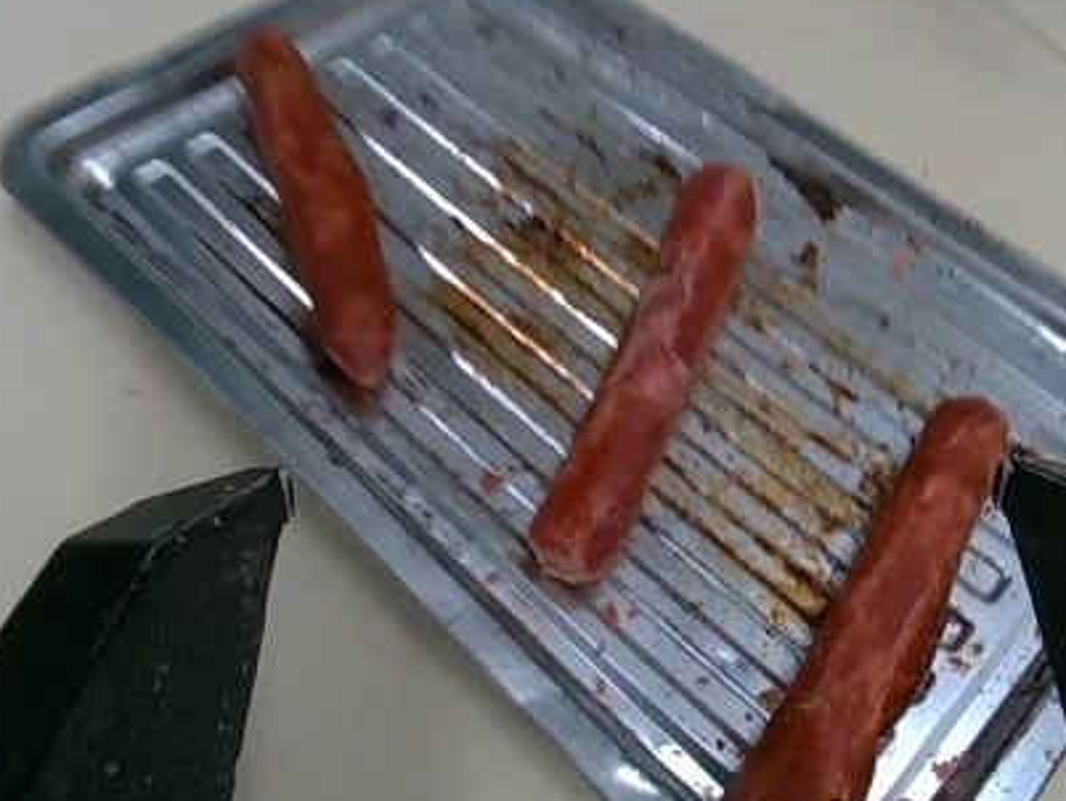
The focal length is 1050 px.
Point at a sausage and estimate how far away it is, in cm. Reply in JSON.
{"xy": [597, 492], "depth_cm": 18.4}
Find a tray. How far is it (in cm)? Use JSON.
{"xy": [526, 118], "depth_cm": 25.3}
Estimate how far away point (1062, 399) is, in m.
0.220
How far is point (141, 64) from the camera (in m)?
0.232
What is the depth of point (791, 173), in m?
0.251
